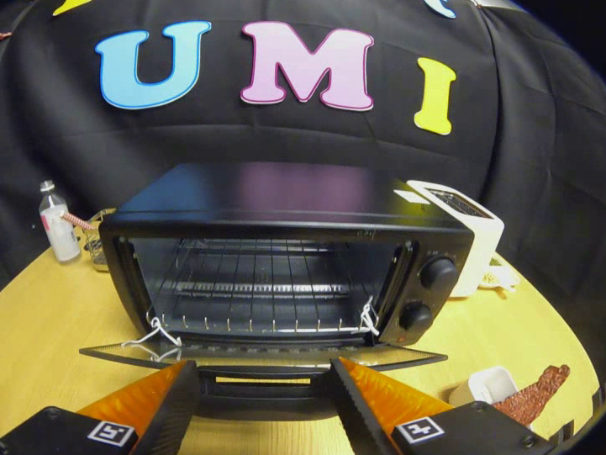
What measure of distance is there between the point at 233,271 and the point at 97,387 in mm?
250

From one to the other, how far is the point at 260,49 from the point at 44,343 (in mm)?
827

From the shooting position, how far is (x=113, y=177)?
62.5cm

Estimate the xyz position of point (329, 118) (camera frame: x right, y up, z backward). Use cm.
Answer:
(7.8, 33.5, -68.3)

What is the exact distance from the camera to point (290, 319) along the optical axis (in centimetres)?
29.5

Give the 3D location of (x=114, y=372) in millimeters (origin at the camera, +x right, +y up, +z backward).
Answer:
(-196, -175, -202)

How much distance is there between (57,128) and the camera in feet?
1.63

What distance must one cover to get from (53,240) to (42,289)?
0.377 feet

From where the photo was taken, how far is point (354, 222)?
0.20 m

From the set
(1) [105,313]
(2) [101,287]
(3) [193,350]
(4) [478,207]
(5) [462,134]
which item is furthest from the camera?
(5) [462,134]

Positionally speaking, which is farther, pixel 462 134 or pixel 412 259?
pixel 462 134

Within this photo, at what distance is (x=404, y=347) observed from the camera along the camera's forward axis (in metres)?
0.28

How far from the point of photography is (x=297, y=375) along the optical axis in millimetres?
126

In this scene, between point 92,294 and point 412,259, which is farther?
point 92,294

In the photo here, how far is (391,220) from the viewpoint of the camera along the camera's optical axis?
0.713 feet

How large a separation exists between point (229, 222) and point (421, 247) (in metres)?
0.16

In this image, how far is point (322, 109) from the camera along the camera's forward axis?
0.67 metres
